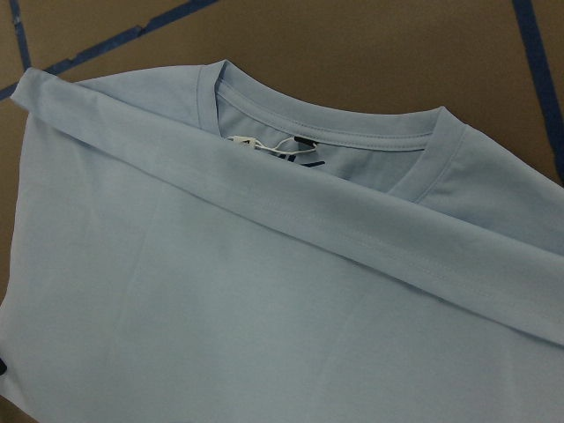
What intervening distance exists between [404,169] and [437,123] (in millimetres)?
35

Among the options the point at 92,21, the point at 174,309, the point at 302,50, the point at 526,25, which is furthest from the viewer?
the point at 92,21

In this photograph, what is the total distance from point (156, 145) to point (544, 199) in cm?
27.3

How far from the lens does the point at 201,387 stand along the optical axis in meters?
0.316

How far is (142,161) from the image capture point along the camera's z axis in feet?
1.078

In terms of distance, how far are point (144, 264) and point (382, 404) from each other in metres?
0.208

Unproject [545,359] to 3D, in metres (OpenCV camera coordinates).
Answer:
(0.158, 0.090, 0.244)

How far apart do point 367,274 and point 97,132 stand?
249 mm

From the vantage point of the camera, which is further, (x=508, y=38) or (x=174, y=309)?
(x=174, y=309)

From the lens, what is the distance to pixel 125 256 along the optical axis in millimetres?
339

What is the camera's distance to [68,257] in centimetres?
35.9

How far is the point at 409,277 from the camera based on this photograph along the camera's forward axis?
0.879ft

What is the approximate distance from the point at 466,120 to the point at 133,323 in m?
0.293

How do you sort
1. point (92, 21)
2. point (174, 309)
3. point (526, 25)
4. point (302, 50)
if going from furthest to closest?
point (92, 21) → point (174, 309) → point (302, 50) → point (526, 25)

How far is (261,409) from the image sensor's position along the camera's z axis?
0.988 feet

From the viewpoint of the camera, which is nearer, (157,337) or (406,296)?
(406,296)

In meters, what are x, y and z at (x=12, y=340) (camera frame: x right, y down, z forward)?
(-0.254, 0.123, 0.381)

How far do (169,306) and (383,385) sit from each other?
17.0 centimetres

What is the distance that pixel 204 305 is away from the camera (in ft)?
1.027

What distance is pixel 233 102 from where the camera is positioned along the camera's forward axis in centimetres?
30.7

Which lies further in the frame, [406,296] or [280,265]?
[280,265]

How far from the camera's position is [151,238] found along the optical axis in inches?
12.94

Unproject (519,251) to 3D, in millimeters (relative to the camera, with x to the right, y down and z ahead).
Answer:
(142, 25, 244)
